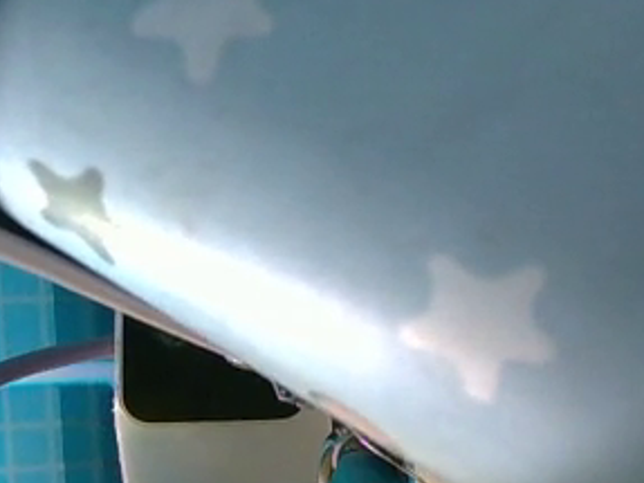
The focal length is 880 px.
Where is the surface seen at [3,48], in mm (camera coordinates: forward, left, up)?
(80, 27, 16)

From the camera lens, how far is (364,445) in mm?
122

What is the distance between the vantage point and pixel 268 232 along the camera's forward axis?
6.7 centimetres

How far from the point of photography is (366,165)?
6.1 centimetres

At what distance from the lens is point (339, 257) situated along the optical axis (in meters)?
0.063

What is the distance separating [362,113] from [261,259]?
0.046 ft

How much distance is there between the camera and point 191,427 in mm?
194

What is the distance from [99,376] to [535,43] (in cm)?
75.4

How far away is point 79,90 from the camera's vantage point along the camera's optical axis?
77mm

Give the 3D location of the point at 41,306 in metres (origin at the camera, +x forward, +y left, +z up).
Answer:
(0.769, 0.237, -0.057)

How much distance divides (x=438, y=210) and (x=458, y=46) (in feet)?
0.036

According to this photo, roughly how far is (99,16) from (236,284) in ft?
0.081

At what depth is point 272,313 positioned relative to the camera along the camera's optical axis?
0.069 m

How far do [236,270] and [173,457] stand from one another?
0.134 m

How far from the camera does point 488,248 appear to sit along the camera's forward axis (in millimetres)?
57

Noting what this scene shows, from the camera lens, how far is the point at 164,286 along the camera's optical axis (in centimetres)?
7.9

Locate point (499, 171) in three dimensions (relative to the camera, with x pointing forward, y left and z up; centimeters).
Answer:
(5.7, -1.2, 0.4)
